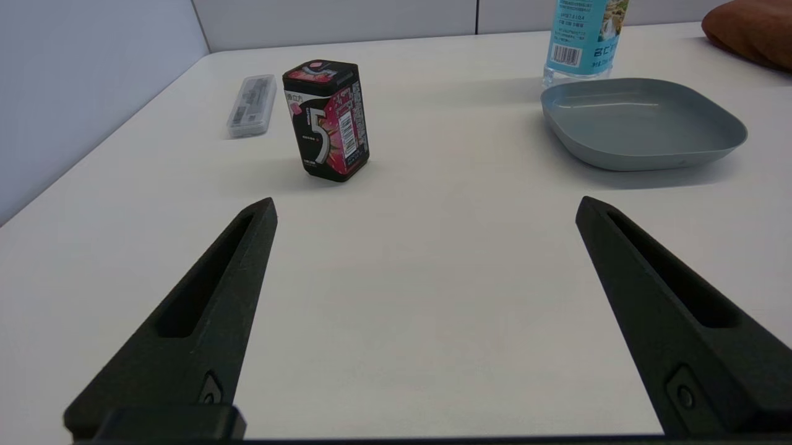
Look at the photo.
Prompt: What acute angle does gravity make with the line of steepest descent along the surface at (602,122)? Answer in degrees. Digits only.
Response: 88

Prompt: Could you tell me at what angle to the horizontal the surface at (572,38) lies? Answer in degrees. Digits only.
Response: 90

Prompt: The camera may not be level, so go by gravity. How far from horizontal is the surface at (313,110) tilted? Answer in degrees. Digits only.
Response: 89

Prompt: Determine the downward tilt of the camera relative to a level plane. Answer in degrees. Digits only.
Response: 40

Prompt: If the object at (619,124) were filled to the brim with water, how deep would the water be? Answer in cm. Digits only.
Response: 2.0

